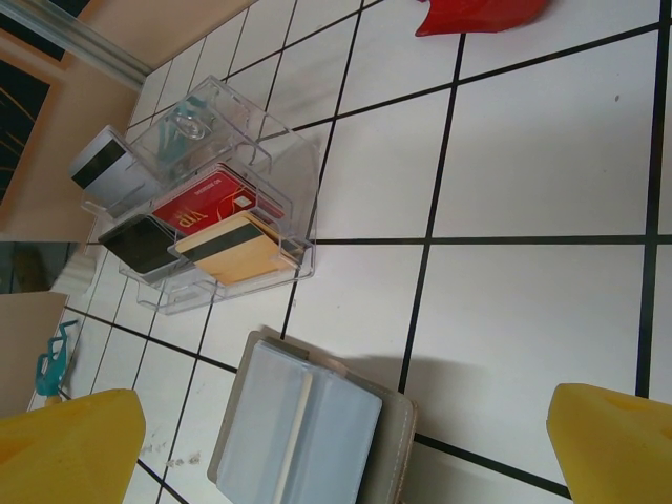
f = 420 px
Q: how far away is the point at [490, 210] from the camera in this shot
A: About 20.8 centimeters
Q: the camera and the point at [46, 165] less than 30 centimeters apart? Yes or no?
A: No
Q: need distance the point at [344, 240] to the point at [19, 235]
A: About 61.5 centimeters
